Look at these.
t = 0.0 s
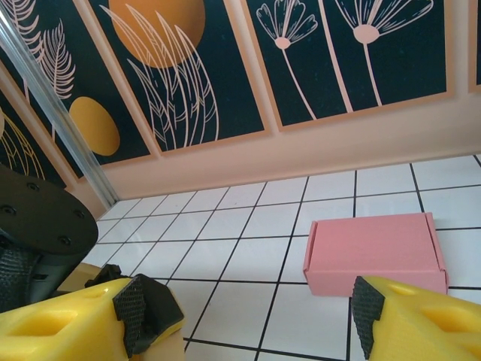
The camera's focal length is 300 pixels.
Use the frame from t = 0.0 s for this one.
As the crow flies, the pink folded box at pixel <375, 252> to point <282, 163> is 15 inches.
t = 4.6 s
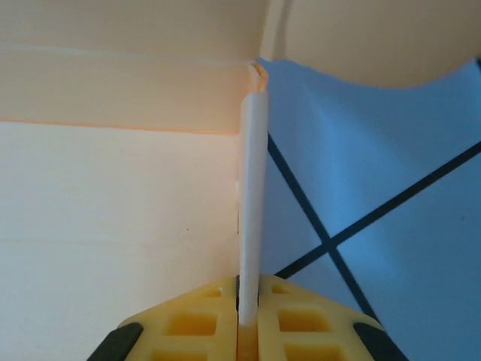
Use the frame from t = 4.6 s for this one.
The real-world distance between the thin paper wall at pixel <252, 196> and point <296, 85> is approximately 3 inches.
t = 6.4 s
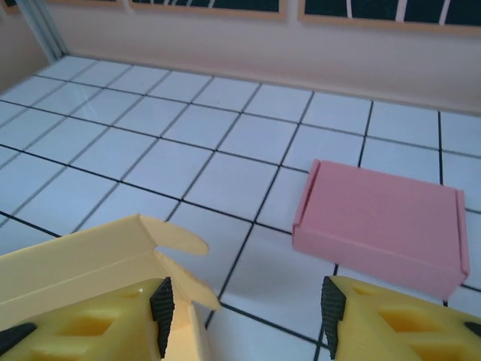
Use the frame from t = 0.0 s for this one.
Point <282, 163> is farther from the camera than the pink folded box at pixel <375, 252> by 14 inches.
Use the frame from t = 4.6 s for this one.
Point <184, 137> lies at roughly 4 inches from the camera.
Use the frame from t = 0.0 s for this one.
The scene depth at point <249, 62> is 24 inches.
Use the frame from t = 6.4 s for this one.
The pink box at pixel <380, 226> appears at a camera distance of 11 inches.
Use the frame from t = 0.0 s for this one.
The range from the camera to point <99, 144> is 35 inches.
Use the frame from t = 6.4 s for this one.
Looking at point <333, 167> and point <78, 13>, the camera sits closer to point <333, 167>.
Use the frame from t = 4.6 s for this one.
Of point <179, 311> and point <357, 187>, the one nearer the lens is point <179, 311>.
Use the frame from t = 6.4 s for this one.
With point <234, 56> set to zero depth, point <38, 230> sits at -9 inches.
